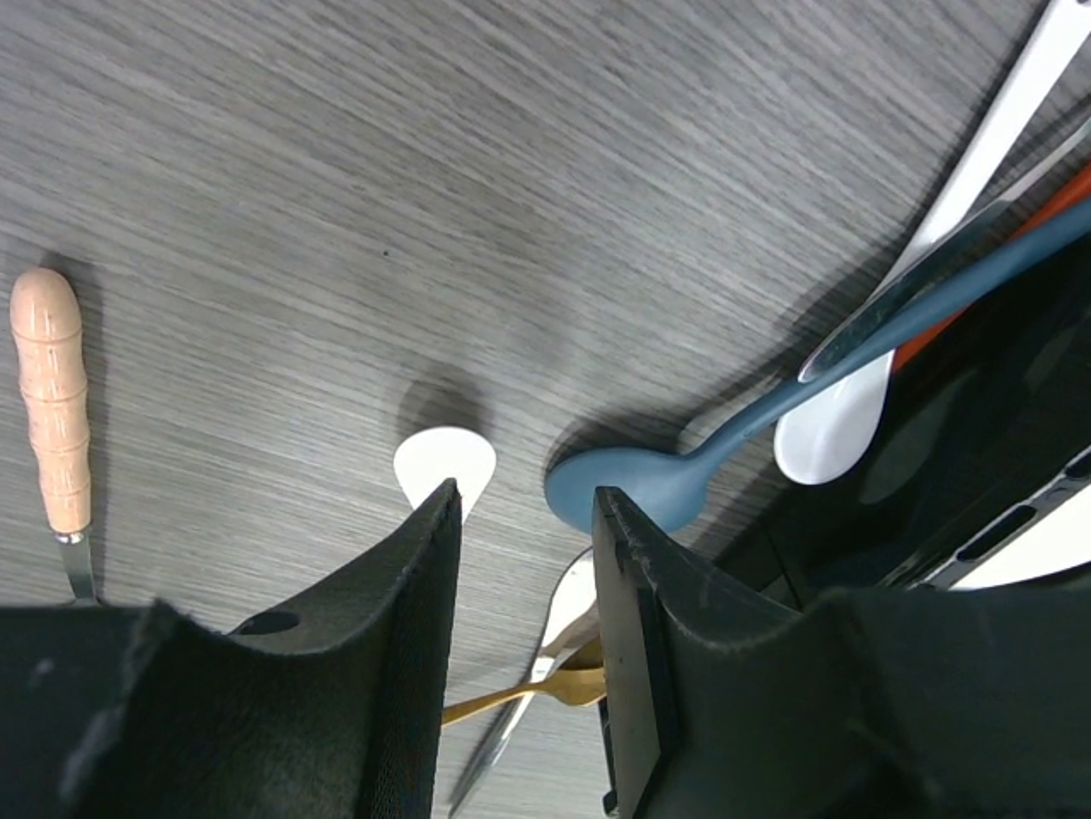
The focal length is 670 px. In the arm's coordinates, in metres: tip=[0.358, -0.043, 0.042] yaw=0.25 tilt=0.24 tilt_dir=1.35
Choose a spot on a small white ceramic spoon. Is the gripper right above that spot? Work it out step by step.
Small white ceramic spoon: pixel (440, 453)
Spot straight below the gripper: (520, 415)
Offset right in the picture ≈ -0.021 m
Offset up in the picture ≈ -0.001 m
Picture right, in the arm's axes = (cos(yaw), sin(yaw)) = (cos(0.25), sin(0.25)) = (0.969, 0.247)
Picture up, in the arm's axes = (-sin(yaw), cos(yaw)) = (-0.247, 0.969)
Move = offset right × picture right + offset up × picture up = -0.021 × (0.969, 0.247) + (-0.001) × (-0.247, 0.969) = (-0.020, -0.006) m
Target = tip + move = (0.358, -0.043) + (-0.020, -0.006) = (0.338, -0.049) m
Distance to move = √((-0.020)² + (-0.006)²) = 0.021 m
Lined up (within 0.02 m)? 0.021 ≥ 0.02, so no
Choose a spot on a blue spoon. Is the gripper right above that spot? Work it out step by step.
Blue spoon: pixel (669, 485)
Spot straight below the gripper: (520, 415)
Offset right in the picture ≈ 0.036 m
Offset up in the picture ≈ -0.013 m
Picture right, in the arm's axes = (cos(yaw), sin(yaw)) = (cos(0.25), sin(0.25)) = (0.969, 0.247)
Picture up, in the arm's axes = (-sin(yaw), cos(yaw)) = (-0.247, 0.969)
Move = offset right × picture right + offset up × picture up = 0.036 × (0.969, 0.247) + (-0.013) × (-0.247, 0.969) = (0.038, -0.004) m
Target = tip + move = (0.358, -0.043) + (0.038, -0.004) = (0.396, -0.047) m
Distance to move = √(0.038² + (-0.004)²) = 0.038 m
Lined up (within 0.02 m)? 0.038 ≥ 0.02, so no
